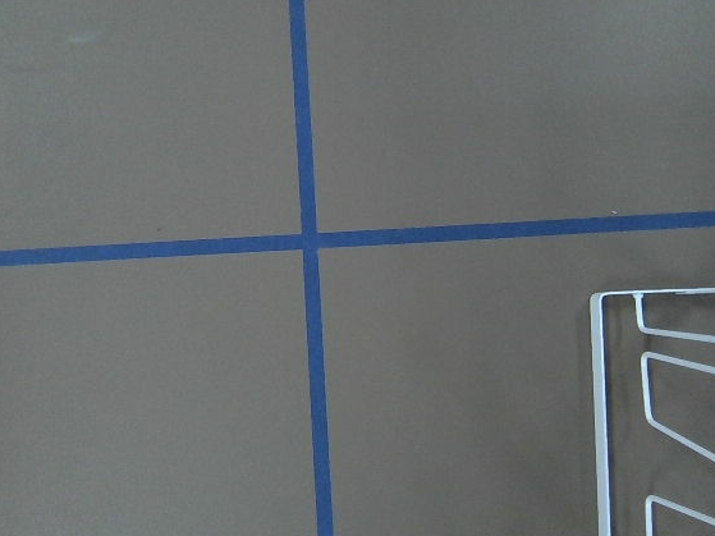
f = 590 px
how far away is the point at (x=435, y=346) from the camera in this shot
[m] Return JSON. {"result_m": 0.389}
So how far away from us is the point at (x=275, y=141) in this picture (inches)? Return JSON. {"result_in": 15.5}
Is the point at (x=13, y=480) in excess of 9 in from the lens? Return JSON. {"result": true}
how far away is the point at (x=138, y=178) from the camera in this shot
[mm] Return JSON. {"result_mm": 391}
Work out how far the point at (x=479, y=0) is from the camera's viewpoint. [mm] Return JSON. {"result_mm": 399}
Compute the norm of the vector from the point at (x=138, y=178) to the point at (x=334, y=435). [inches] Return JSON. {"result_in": 8.4}
